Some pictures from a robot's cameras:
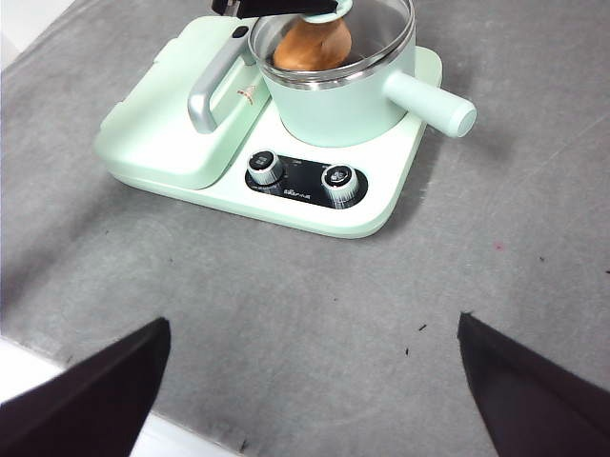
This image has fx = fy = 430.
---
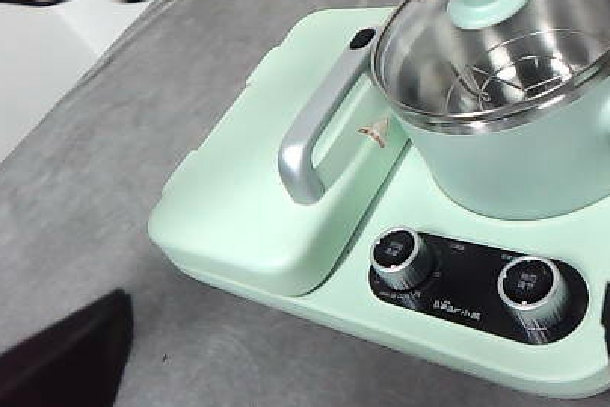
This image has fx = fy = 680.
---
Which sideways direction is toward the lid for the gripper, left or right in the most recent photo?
Right
